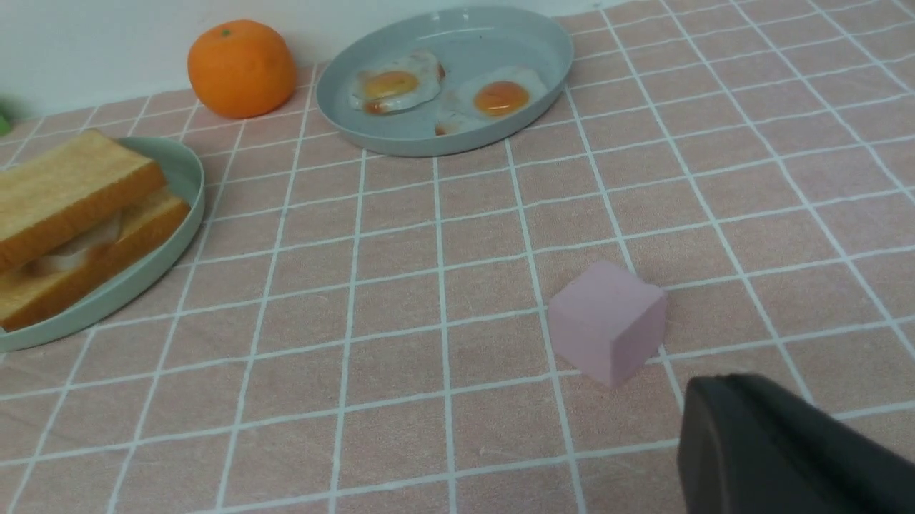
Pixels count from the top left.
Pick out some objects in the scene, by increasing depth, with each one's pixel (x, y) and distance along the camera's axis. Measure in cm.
pink cube: [607, 322]; 25.4 cm
toast sandwich: [28, 298]; 35.0 cm
toast sandwich: [55, 197]; 36.6 cm
round gray plate: [183, 170]; 43.7 cm
fried egg: [487, 98]; 44.3 cm
orange fruit: [243, 68]; 46.8 cm
fried egg: [414, 79]; 47.9 cm
round gray plate: [469, 42]; 52.1 cm

